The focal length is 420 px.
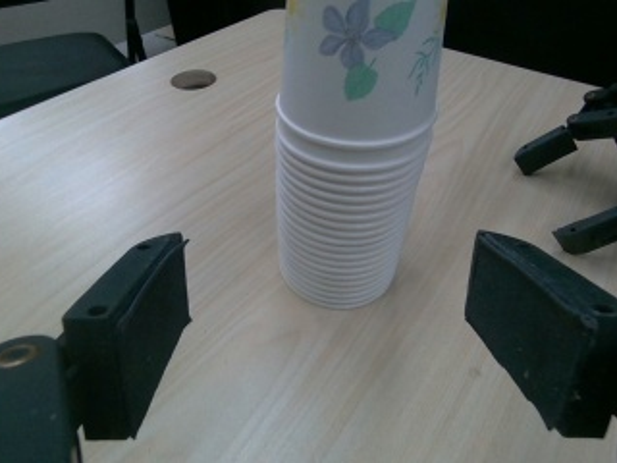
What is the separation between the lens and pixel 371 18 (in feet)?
0.461

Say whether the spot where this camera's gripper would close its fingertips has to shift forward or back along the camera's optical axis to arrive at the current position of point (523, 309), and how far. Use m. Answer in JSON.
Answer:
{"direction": "back", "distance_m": 0.032}

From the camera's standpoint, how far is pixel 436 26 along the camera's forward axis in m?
0.153

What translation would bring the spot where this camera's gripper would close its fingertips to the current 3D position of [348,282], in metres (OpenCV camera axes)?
(0.016, 0.021, 0.111)

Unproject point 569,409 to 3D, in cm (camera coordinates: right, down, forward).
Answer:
(4.3, 3.0, 7.1)

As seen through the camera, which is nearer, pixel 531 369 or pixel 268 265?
pixel 531 369

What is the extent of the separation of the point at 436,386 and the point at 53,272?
233 millimetres

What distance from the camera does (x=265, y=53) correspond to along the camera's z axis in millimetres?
505

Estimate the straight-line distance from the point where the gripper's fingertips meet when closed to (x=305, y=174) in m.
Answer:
0.080

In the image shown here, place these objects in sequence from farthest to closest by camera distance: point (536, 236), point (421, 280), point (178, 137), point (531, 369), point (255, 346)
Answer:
point (178, 137)
point (536, 236)
point (421, 280)
point (255, 346)
point (531, 369)

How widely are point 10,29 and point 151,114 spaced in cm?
129.3

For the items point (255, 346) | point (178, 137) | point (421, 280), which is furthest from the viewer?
point (178, 137)

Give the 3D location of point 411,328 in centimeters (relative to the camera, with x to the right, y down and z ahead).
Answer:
(5.8, 5.5, 23.9)

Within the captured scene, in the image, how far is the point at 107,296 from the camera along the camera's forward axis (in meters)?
0.069

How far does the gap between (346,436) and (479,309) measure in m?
0.126

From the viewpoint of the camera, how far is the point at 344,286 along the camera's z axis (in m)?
0.226

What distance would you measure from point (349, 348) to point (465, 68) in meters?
0.396

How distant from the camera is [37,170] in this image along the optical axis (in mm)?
323

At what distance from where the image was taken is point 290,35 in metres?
0.162

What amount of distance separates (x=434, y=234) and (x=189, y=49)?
39.2 centimetres

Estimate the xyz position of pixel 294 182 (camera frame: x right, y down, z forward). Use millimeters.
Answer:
(-7, -23, 195)

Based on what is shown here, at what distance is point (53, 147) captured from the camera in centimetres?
34.7

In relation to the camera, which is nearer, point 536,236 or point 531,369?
point 531,369

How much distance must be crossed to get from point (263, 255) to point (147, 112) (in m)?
0.221

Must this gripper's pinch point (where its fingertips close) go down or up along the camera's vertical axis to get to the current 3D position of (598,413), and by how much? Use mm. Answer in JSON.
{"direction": "down", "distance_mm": 24}

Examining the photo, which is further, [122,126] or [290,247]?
[122,126]

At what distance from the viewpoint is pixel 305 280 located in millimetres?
234
